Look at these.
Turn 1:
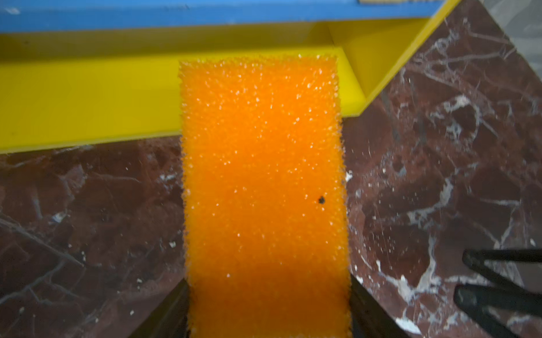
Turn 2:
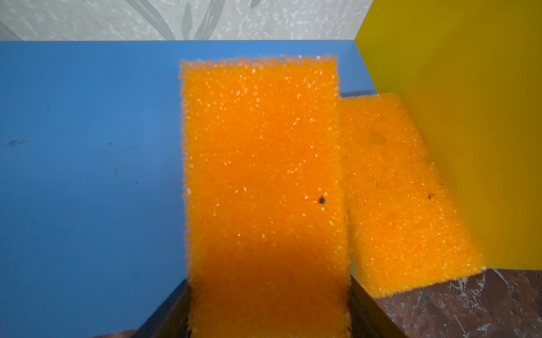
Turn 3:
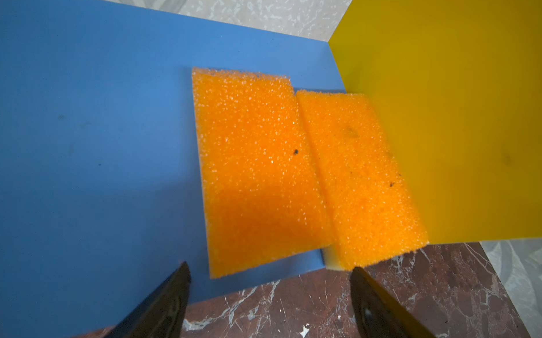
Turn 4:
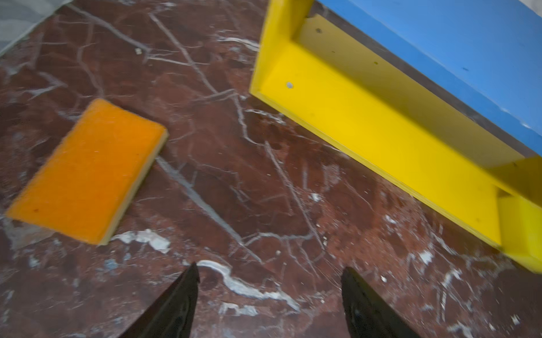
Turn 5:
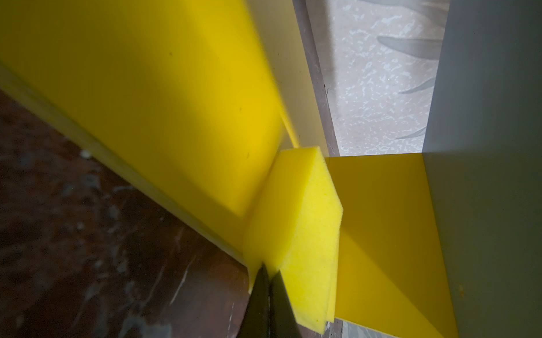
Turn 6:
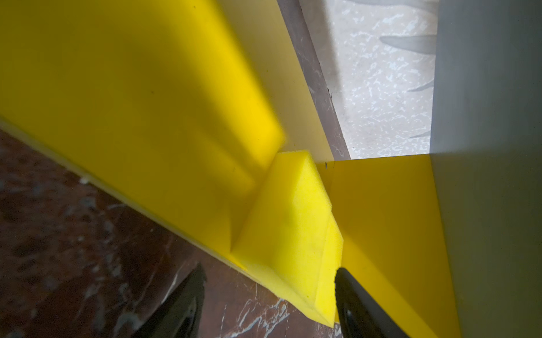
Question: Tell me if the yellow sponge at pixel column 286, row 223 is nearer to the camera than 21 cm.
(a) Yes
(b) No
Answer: (a)

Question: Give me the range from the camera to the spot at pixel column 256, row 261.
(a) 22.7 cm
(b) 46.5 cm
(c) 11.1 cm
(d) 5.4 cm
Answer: (c)

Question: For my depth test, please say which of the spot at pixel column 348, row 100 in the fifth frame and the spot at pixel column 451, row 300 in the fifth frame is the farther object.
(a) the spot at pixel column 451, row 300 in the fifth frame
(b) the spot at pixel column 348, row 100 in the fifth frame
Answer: (b)

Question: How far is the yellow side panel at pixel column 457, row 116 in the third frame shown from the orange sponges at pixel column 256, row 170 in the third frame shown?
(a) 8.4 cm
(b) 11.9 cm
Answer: (b)

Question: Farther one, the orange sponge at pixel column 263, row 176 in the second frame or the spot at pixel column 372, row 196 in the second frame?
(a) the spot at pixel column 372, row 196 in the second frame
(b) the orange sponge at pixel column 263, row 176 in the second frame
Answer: (a)

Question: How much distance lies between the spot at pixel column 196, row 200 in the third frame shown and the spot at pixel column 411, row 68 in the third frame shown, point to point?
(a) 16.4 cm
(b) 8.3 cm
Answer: (a)

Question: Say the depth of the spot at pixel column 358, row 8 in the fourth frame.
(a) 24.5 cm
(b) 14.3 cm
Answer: (b)

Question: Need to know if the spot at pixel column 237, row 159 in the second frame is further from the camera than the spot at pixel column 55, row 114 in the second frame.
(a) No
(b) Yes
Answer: (a)

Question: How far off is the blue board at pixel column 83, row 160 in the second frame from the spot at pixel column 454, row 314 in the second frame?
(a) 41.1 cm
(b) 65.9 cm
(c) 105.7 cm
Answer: (a)

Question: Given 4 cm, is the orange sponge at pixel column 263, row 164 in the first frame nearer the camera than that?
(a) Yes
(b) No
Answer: (b)

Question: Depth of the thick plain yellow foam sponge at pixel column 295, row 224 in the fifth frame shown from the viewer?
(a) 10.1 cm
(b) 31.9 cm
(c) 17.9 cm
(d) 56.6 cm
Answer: (a)

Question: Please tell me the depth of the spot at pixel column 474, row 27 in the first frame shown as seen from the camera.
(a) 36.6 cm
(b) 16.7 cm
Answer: (a)

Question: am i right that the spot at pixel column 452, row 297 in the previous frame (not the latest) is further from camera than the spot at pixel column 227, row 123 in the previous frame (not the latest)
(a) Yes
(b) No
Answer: (a)

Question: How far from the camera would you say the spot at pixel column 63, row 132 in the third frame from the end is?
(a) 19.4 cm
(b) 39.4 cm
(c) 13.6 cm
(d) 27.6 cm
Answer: (a)

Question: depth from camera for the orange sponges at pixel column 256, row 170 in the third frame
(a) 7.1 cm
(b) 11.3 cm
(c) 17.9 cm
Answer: (b)

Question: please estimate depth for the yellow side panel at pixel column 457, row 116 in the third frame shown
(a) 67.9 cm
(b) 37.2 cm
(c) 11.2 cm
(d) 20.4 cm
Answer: (c)

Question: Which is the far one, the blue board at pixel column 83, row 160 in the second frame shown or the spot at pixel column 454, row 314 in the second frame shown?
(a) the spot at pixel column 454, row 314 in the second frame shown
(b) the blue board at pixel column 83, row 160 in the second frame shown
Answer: (a)

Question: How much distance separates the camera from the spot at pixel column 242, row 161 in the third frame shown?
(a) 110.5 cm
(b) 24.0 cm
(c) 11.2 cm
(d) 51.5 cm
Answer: (c)

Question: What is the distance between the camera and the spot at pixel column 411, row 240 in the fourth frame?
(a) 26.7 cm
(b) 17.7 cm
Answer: (a)

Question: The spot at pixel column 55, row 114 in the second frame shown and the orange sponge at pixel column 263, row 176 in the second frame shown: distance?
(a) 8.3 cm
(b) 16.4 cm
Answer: (b)

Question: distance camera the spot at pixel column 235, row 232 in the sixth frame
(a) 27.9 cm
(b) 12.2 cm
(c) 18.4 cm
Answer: (b)

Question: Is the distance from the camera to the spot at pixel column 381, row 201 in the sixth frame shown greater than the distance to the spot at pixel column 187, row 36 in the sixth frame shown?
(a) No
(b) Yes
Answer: (b)

